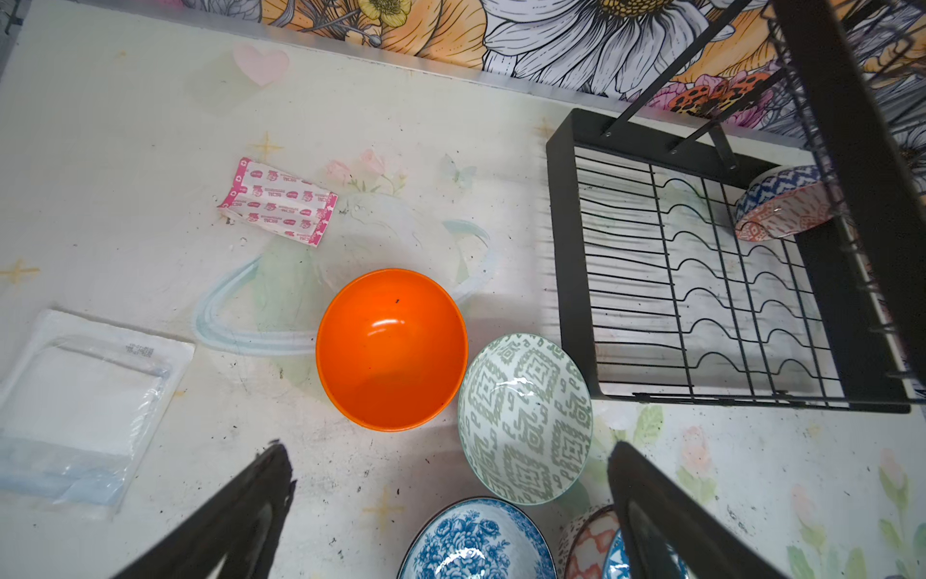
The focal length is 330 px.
<question>Which horizontal direction in the frame should the gripper slide to get away from the pink-and-white printed packet at pixel (287,206)?
(A) left (B) right</question>
<answer>(B)</answer>
<question>Relative to the gripper, is the orange bowl at pixel (390,342) positioned on the left or the right in this image?
(A) right (B) left</question>
<answer>(B)</answer>
<question>In the displayed image, does the orange bowl at pixel (390,342) lie down or up relative to the pink-and-white printed packet at pixel (287,206)?
(A) up (B) down</question>
<answer>(B)</answer>
<question>Assess: does a 8 centimetres forward motion of the gripper leave the fingertips short of the orange bowl at pixel (390,342)?
(A) No (B) Yes</question>
<answer>(B)</answer>
